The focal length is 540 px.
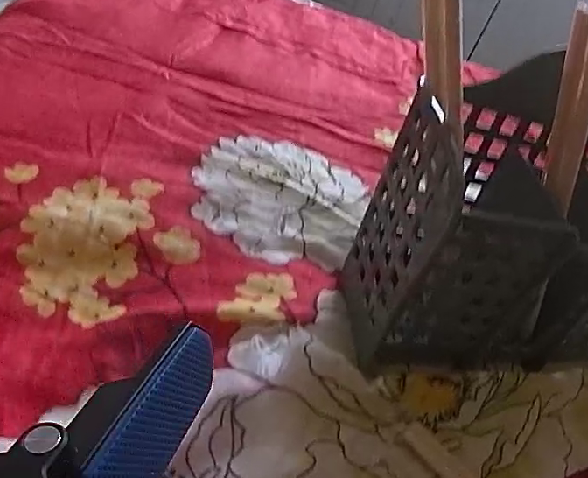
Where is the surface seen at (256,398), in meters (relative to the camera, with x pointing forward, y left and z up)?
(0.212, 0.017, -0.064)

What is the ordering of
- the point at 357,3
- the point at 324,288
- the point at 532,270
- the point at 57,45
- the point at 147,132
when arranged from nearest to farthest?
1. the point at 532,270
2. the point at 324,288
3. the point at 147,132
4. the point at 57,45
5. the point at 357,3

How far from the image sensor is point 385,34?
22.81 inches

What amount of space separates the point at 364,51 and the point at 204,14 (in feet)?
0.557

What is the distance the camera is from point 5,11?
0.369 meters

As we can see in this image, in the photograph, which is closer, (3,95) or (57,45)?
(3,95)

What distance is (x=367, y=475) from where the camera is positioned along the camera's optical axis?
207mm

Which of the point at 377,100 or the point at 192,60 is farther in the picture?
the point at 377,100

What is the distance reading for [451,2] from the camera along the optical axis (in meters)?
0.201

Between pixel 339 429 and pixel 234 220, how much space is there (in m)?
0.127

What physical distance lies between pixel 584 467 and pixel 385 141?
0.265 meters

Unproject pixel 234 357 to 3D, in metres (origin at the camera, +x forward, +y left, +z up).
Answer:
(0.224, 0.027, -0.050)

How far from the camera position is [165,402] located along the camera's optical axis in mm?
97

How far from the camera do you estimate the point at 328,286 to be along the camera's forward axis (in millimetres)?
283

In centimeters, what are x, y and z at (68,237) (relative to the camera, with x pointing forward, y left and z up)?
(24.5, 11.0, -0.2)

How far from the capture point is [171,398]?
0.099 metres

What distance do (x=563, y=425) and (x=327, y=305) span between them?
138 mm

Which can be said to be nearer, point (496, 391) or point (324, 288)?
point (496, 391)

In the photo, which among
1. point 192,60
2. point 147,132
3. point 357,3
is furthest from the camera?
point 357,3

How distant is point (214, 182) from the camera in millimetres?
306

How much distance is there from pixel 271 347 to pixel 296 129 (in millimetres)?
188

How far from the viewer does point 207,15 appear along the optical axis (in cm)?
46.5

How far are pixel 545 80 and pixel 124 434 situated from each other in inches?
9.05
